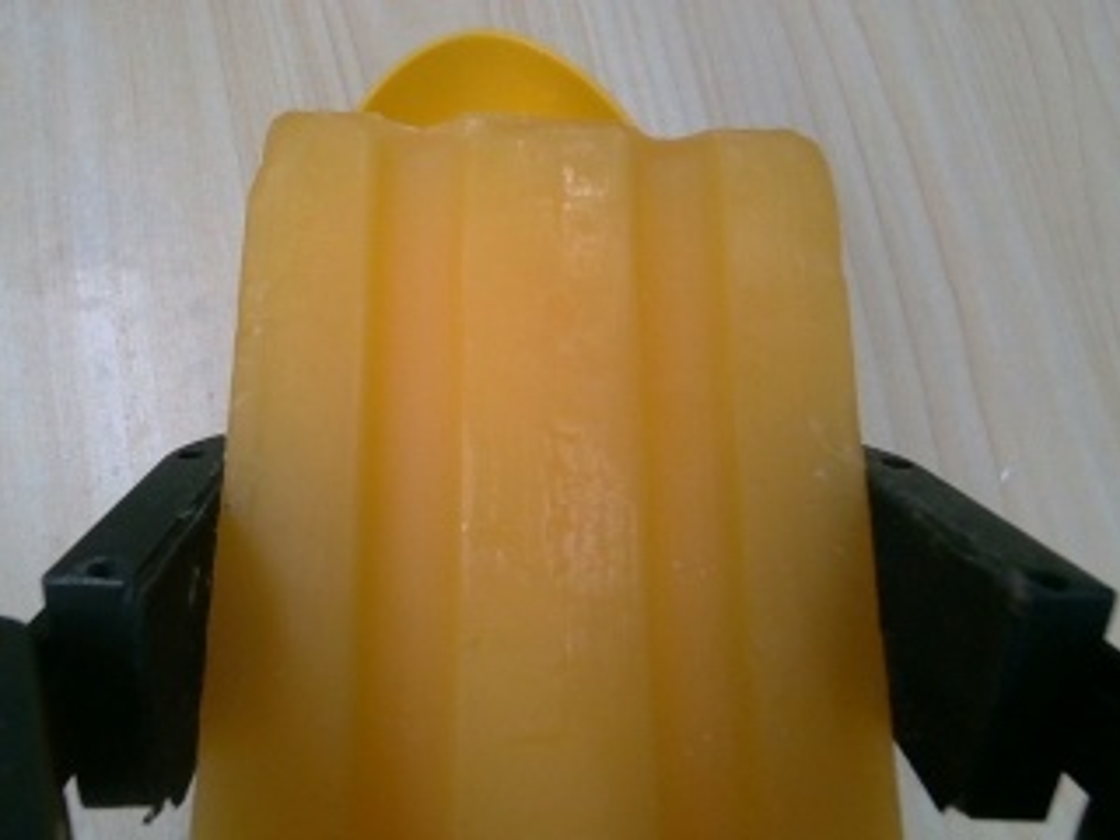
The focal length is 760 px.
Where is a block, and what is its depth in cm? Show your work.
Position in the image: (537, 435)
Edge pixels: (229, 437), (859, 437)
Size in pixels = 859 − 229 = 630 px
True size ≈ 6.5 cm
Depth = focal length × true size / size in pixels = 760 × 6.5 / 630 = 7.8 cm
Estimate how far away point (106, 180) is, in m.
0.205
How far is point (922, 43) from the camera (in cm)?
21.5
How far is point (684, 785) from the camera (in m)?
0.072
